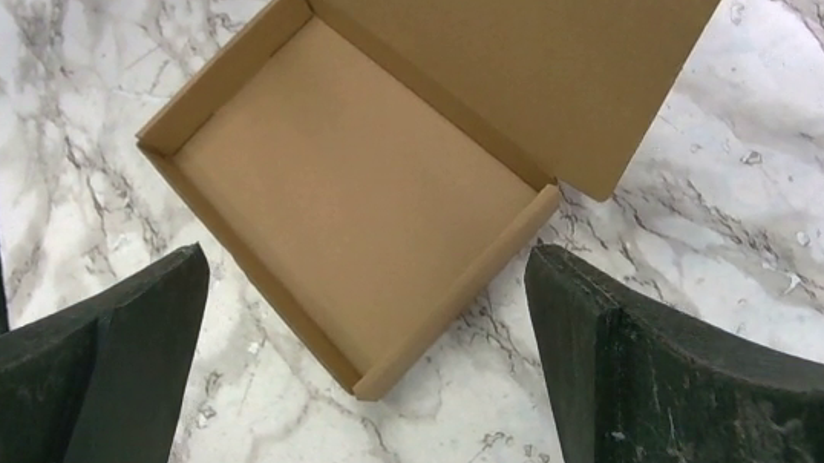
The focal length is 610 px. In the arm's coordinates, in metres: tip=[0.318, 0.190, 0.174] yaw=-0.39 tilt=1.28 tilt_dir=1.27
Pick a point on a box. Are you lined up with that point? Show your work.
Box: pixel (487, 29)
Going straight down, the gripper lands at: (466, 338)
Offset right in the picture ~ 0.028 m
Offset up in the picture ~ 0.121 m
Picture right, in the arm's axes = (cos(yaw), sin(yaw)) = (cos(-0.39), sin(-0.39)) = (0.925, -0.380)
Picture up, in the arm's axes = (-sin(yaw), cos(yaw)) = (0.380, 0.925)
Move = offset right * picture right + offset up * picture up = 0.028 * (0.925, -0.380) + 0.121 * (0.380, 0.925) = (0.072, 0.101) m
Goal = tip + move = (0.318, 0.190) + (0.072, 0.101) = (0.390, 0.291) m
Distance to move = sqrt(0.072**2 + 0.101**2) = 0.124 m
Lined up (within 0.02 m)? 0.124 >= 0.02, so no
